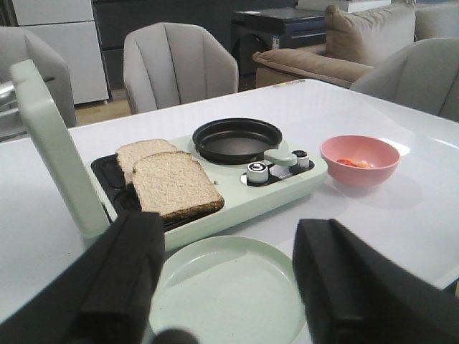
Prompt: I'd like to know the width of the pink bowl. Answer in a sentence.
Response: Measured across, the pink bowl comes to 0.121 m.

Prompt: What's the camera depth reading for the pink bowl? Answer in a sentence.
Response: From the viewpoint of this photo, the pink bowl is 0.674 m away.

